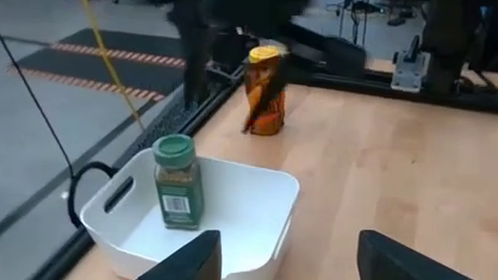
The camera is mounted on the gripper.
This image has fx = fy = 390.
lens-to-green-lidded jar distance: 41.6 centimetres
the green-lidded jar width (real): 4.8 centimetres
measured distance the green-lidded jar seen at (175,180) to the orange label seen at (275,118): 25.3 centimetres
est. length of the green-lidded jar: 11.4 centimetres
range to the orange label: 61.4 centimetres
